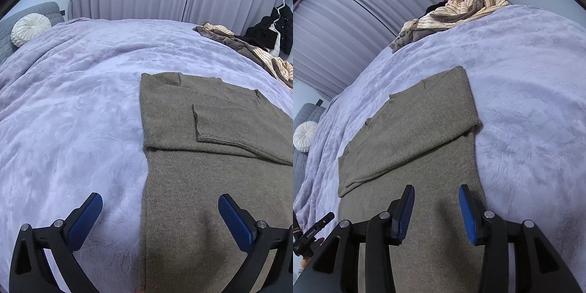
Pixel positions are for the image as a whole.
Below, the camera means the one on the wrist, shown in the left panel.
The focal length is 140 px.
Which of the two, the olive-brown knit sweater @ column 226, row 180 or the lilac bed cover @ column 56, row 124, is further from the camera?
It would be the lilac bed cover.
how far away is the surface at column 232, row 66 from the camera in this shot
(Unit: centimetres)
The depth is 34.2cm.
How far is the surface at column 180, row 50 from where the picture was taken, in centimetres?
Approximately 34.9cm.
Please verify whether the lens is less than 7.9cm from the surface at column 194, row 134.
no
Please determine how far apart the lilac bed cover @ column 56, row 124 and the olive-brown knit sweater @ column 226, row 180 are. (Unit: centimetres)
About 26.7cm.
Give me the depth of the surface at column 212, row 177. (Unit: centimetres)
I'd say 14.8cm.
